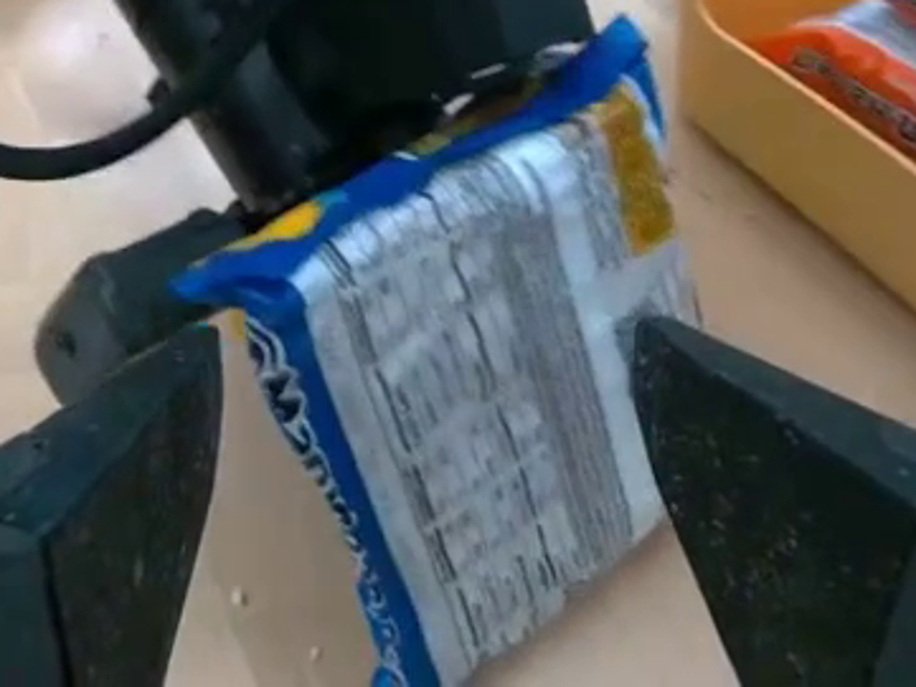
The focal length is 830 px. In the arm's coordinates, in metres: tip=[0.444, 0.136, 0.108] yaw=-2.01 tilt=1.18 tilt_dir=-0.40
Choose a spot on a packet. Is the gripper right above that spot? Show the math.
Packet: pixel (447, 290)
Spot straight below the gripper: (438, 596)
Error right in the image: about 0.005 m
Error up in the image: about 0.033 m
Image right, in the arm's axes = (cos(yaw), sin(yaw)) = (cos(-2.01), sin(-2.01)) = (-0.425, -0.905)
Image up, in the arm's axes = (-sin(yaw), cos(yaw)) = (0.905, -0.425)
Move = error right * image right + error up * image up = 0.005 * (-0.425, -0.905) + 0.033 * (0.905, -0.425) = (0.028, -0.019) m
Target = tip + move = (0.444, 0.136) + (0.028, -0.019) = (0.472, 0.117) m
Length of the move = sqrt(0.028^2 + (-0.019)^2) = 0.034 m
Lined up (within 0.02 m)? 0.034 >= 0.02, so no
